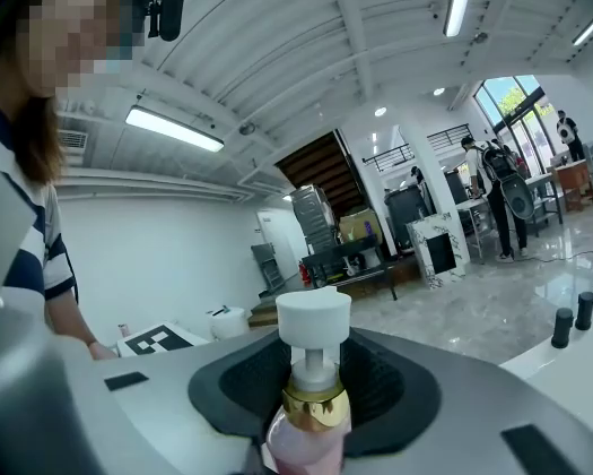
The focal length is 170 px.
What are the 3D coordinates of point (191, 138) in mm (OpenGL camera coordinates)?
(-1145, 1055, -1578)

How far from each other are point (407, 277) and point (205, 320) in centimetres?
301.5

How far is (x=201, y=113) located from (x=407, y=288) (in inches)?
129.19

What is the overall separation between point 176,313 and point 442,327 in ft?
9.776

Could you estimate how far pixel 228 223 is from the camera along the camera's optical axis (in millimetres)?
3498

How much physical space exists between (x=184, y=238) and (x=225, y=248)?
0.809m

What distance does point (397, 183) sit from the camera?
693.6 cm

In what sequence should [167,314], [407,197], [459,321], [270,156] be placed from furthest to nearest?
[270,156], [407,197], [167,314], [459,321]

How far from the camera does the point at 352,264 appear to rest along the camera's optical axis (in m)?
2.394

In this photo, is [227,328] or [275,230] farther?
[275,230]

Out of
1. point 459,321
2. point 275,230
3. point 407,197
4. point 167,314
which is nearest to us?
point 459,321

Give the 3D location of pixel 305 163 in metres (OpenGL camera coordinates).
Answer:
(0.158, 1.455, -3.218)

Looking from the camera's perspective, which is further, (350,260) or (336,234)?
(336,234)

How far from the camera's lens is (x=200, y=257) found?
2.684m

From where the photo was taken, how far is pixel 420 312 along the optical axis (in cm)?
126.3

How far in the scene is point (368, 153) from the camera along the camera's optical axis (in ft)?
21.541

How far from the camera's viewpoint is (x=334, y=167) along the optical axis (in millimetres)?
3349

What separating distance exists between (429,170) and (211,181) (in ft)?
12.080

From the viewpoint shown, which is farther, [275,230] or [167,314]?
[275,230]

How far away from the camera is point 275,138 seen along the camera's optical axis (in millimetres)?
2644

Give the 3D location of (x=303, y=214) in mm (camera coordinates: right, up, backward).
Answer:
(112, 396, -2891)

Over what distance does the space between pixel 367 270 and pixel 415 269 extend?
0.676m

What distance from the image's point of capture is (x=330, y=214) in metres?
2.966
